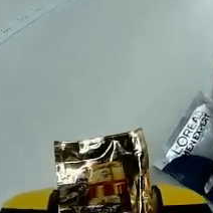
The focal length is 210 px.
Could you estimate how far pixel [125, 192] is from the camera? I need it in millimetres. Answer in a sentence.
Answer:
The depth of pixel [125, 192] is 122 millimeters.
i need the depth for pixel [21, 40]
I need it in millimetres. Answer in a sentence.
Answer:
The distance from the camera to pixel [21, 40] is 343 millimeters.
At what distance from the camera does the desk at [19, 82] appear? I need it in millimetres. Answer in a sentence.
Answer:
Looking through the camera, the desk at [19, 82] is about 285 millimeters away.
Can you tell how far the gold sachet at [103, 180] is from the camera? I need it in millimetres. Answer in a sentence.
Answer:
The distance from the camera to the gold sachet at [103, 180] is 125 millimeters.
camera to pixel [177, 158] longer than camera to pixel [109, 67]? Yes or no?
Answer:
no
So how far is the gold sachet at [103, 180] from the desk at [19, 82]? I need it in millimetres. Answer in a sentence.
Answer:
Taking depth into account, the gold sachet at [103, 180] and the desk at [19, 82] are 216 millimeters apart.
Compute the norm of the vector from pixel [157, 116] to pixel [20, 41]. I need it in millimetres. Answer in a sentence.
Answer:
The 3D distance between pixel [157, 116] and pixel [20, 41] comes to 263 millimeters.
